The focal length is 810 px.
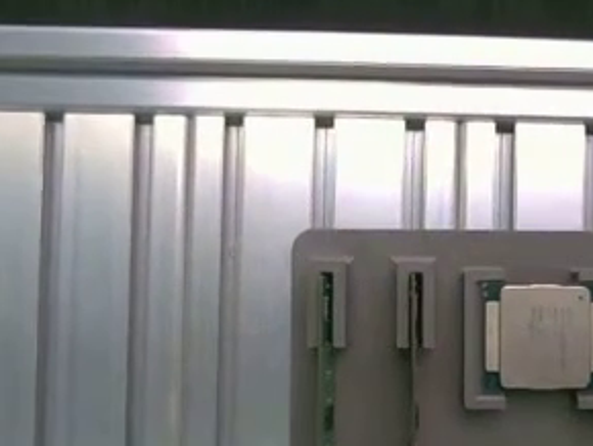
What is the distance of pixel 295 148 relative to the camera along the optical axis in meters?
0.361

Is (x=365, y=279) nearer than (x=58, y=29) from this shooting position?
Yes

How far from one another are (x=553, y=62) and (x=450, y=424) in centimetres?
16.6

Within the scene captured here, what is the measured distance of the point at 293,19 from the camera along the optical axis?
124.4cm

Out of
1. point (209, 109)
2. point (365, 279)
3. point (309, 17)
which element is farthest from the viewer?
point (309, 17)

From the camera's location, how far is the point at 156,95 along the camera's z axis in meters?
0.369

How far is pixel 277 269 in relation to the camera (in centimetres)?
35.5

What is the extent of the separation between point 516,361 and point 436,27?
0.978 metres

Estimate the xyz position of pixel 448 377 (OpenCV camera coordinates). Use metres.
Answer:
(0.065, 0.066, 0.335)

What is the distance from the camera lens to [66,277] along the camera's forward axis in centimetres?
36.5

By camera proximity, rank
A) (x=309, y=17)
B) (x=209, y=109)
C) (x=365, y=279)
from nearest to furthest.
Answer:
(x=365, y=279) < (x=209, y=109) < (x=309, y=17)

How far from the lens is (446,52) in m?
0.359

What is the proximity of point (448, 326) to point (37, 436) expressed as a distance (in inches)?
7.30

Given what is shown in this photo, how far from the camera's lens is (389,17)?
1233 mm

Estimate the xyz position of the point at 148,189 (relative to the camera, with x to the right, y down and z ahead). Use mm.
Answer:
(-64, -14, 367)

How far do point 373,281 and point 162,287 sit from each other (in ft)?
0.304

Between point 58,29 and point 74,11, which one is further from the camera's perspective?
point 74,11

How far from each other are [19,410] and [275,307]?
0.120 meters

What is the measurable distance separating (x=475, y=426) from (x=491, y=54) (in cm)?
16.4

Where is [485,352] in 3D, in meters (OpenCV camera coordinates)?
(0.078, 0.054, 0.325)

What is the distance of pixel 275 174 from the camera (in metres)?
0.361

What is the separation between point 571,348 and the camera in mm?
319
